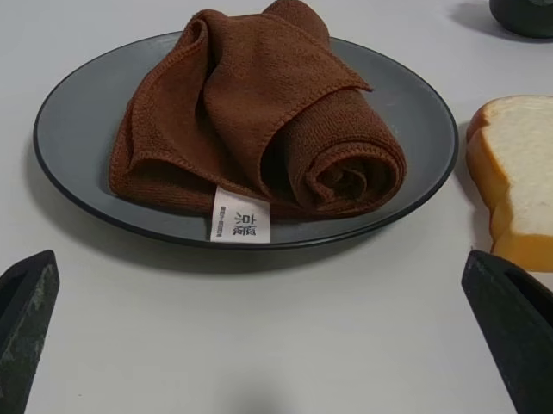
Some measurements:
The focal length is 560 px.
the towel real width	12.3 cm
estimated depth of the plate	30.7 cm
